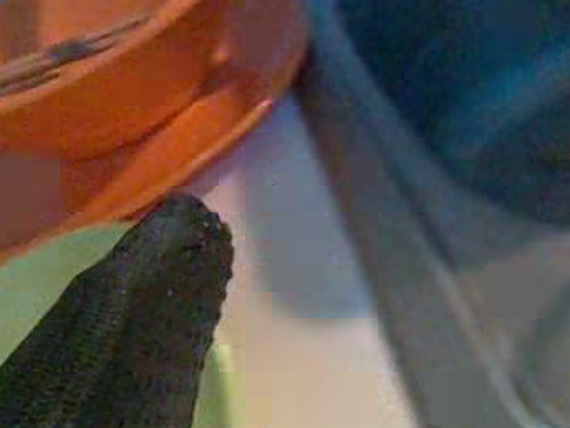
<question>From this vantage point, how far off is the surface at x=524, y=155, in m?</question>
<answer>0.442</answer>
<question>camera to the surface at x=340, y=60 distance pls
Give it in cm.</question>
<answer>29.7</answer>
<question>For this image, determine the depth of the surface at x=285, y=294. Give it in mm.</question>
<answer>210</answer>
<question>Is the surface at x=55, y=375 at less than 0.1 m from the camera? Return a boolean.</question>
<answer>True</answer>
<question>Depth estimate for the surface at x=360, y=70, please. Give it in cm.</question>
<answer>28.5</answer>
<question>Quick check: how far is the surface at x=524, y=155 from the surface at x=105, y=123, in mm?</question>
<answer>286</answer>
